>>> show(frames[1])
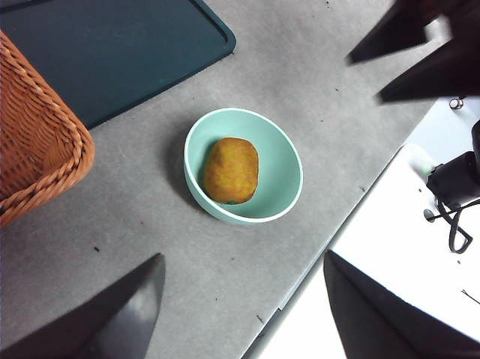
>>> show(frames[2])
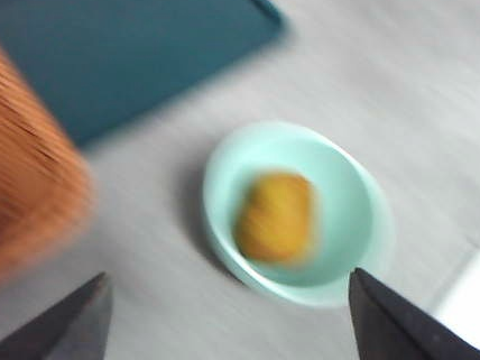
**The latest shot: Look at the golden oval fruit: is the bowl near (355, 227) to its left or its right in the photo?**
Right

